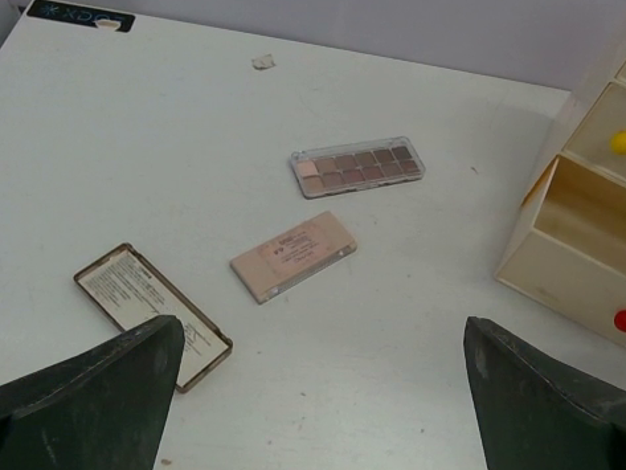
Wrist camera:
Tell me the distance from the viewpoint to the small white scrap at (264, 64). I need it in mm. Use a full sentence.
Looking through the camera, the small white scrap at (264, 64) is about 588 millimeters away.
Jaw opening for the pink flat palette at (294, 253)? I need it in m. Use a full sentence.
The physical width of the pink flat palette at (294, 253) comes out to 0.04 meters.
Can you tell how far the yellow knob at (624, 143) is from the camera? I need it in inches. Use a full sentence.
From the viewpoint of this photo, the yellow knob at (624, 143) is 17 inches away.
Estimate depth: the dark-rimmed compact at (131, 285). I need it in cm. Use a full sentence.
The dark-rimmed compact at (131, 285) sits 40 centimeters from the camera.
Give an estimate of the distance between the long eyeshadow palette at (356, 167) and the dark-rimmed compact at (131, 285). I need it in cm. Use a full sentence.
Taking depth into account, the long eyeshadow palette at (356, 167) and the dark-rimmed compact at (131, 285) are 24 centimeters apart.
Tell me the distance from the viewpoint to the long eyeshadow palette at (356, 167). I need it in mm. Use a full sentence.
The long eyeshadow palette at (356, 167) is at a depth of 523 millimeters.
